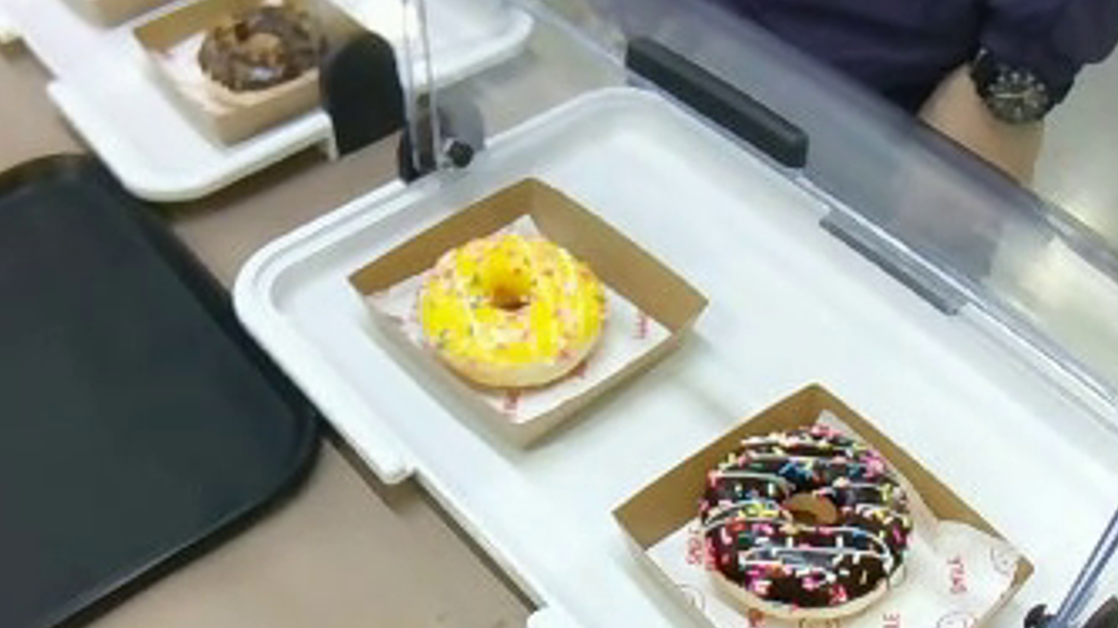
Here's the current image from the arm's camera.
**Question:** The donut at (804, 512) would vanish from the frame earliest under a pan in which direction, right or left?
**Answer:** left

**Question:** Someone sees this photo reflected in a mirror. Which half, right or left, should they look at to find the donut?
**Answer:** left

